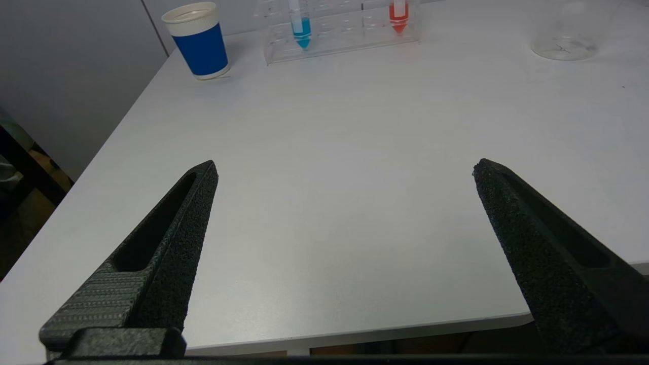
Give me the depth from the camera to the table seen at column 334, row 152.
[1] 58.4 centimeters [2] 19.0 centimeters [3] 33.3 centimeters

3

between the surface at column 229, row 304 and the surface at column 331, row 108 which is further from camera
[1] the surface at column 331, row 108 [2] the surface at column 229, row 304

1

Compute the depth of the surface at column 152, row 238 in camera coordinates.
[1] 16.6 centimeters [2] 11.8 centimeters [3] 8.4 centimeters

3

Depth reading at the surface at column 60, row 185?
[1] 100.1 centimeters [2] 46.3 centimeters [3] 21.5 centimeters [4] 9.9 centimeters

1

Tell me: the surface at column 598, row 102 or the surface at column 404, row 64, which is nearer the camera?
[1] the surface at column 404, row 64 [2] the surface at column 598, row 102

2

